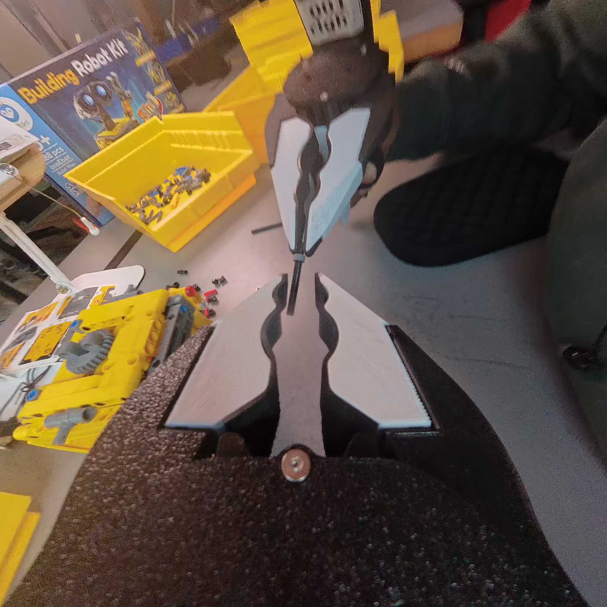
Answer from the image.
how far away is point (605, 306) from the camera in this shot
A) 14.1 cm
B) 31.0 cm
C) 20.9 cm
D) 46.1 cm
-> A) 14.1 cm
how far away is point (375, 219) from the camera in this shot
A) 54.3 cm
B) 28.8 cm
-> B) 28.8 cm
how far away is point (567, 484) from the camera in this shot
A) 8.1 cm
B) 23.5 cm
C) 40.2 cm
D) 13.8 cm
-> D) 13.8 cm
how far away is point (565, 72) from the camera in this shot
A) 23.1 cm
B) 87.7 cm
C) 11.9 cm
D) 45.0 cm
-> A) 23.1 cm
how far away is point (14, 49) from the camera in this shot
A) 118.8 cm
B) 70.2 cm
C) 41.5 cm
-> C) 41.5 cm
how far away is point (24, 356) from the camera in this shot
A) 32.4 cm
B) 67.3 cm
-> A) 32.4 cm
